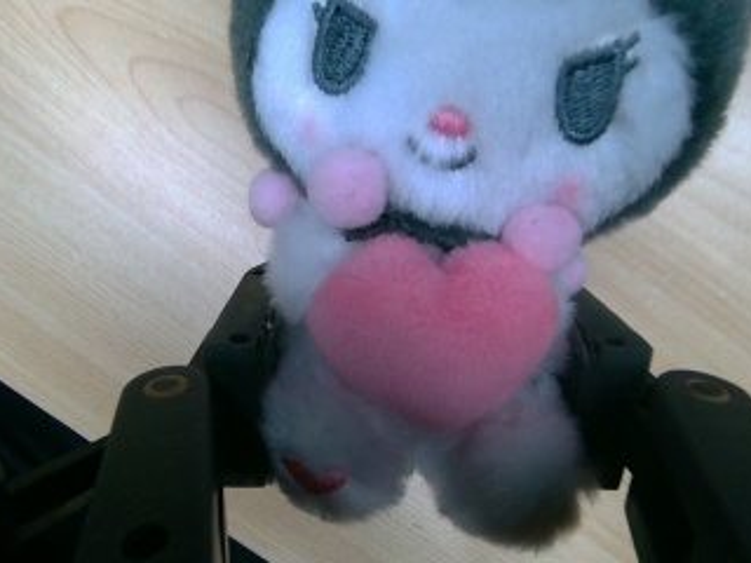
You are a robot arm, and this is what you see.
I'm wondering whether the pink heart at [432, 331] is less wide than 0.01 meters.
=> no
Work out how far the small plush toy is from the camera's viewpoint.
=> around 0.067 meters
How far is it from the small plush toy at [477, 127] over to the pink heart at [432, 331]?
=> around 0.027 meters
